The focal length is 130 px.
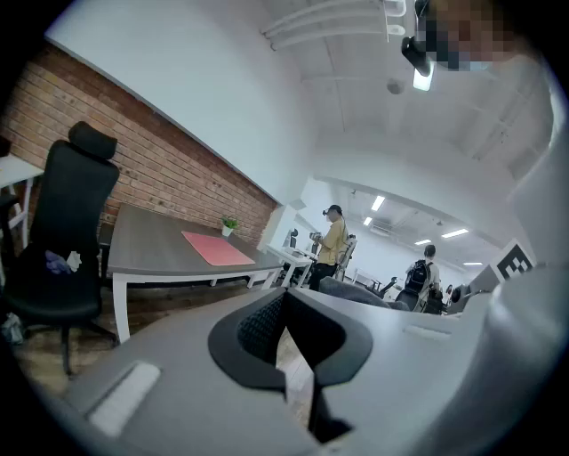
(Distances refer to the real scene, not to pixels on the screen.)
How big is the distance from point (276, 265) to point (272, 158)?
4.116ft

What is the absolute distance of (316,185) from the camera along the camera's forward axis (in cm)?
241.3

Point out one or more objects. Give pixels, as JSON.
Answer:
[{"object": "black office chair", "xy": [63, 232]}]

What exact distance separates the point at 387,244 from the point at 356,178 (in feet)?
15.821

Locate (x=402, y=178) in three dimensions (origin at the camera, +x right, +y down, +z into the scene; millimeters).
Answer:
(1598, -628, 1446)

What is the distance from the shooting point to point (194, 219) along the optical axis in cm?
115.0

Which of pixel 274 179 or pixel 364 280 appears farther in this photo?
pixel 364 280

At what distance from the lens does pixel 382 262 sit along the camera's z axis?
4810 millimetres

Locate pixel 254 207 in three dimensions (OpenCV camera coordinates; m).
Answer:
(-0.430, -0.238, 1.814)

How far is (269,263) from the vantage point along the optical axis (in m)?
1.132

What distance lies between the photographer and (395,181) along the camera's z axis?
4.894 feet

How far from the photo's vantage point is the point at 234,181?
4.576 feet

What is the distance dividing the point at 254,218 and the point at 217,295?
3.681ft

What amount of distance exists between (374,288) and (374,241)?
91.88 inches

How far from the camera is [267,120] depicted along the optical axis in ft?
4.095

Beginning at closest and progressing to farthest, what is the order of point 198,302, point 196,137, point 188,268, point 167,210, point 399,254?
1. point 188,268
2. point 196,137
3. point 167,210
4. point 198,302
5. point 399,254

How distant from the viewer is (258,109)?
109.6cm

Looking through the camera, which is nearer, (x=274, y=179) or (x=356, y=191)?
(x=274, y=179)
